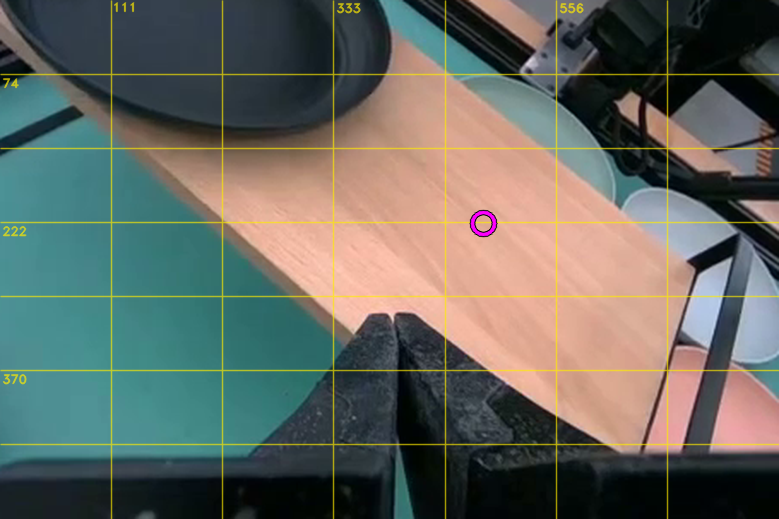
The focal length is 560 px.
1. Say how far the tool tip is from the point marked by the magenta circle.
about 19.4 cm
